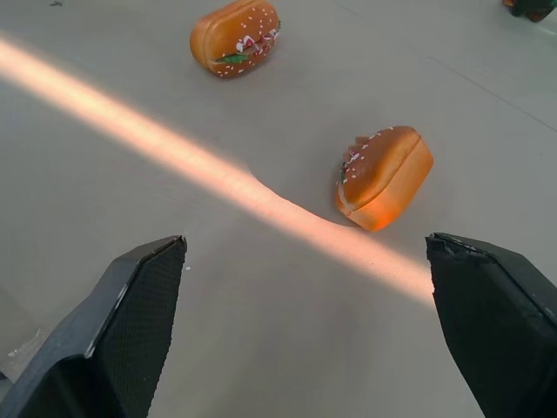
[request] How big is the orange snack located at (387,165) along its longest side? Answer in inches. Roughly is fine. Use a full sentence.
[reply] The physical length of the orange snack located at (387,165) comes to roughly 3 inches.
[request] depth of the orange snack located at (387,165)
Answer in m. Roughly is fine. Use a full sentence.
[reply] The distance from the camera to the orange snack located at (387,165) is 0.21 meters.
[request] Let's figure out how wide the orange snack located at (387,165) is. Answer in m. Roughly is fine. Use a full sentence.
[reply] The estimated width of the orange snack located at (387,165) is 0.05 meters.
